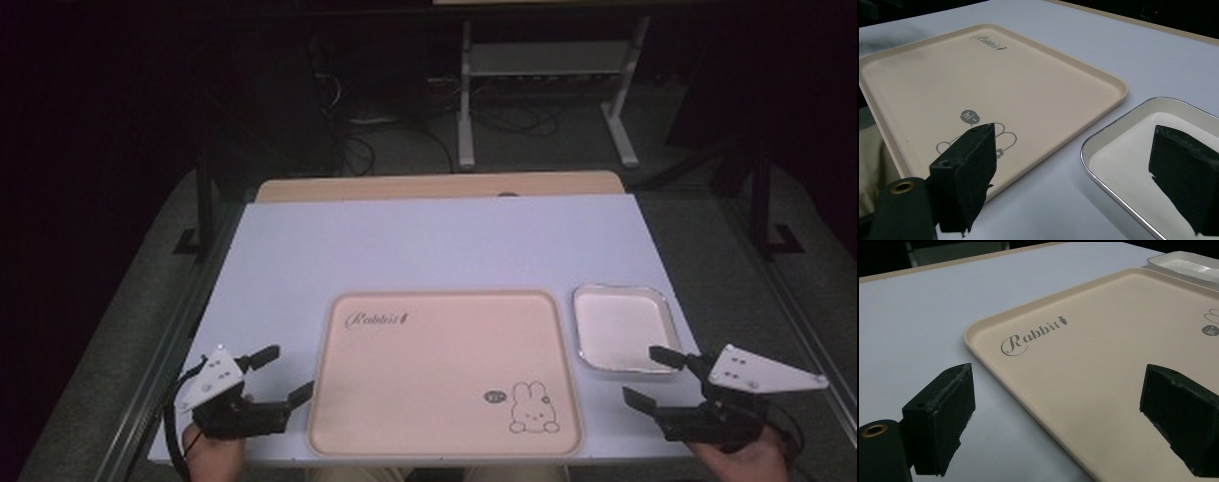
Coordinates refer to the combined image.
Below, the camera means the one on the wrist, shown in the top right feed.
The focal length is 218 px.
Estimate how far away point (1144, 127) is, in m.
0.242
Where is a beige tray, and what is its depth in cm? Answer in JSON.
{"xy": [990, 85], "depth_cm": 31.4}
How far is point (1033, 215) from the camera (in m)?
0.174
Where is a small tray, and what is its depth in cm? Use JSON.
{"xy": [1119, 130], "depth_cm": 23.1}
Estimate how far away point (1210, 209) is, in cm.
6.6
